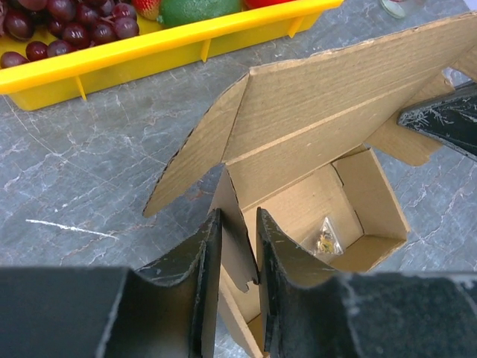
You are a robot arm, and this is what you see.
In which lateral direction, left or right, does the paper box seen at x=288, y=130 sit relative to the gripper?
Relative to my fingers, the paper box is on my right.
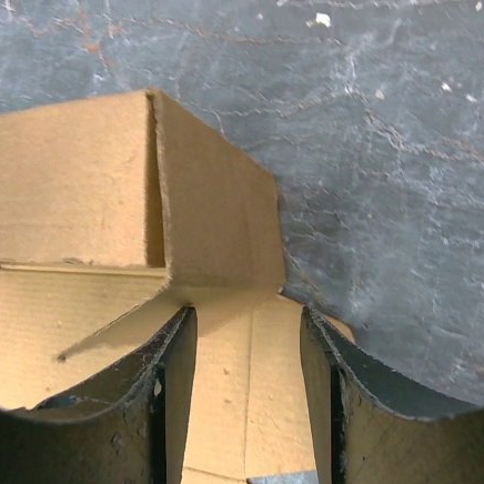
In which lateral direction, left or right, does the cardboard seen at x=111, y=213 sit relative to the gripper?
Relative to my fingers, the cardboard seen at x=111, y=213 is on my left.
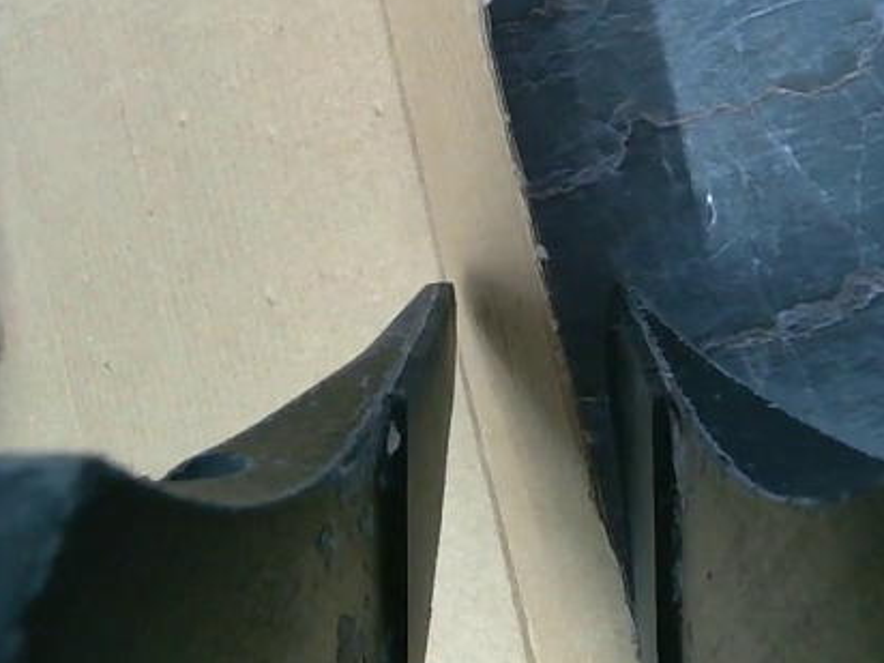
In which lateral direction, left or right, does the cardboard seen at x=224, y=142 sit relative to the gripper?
Relative to my fingers, the cardboard is on my left.
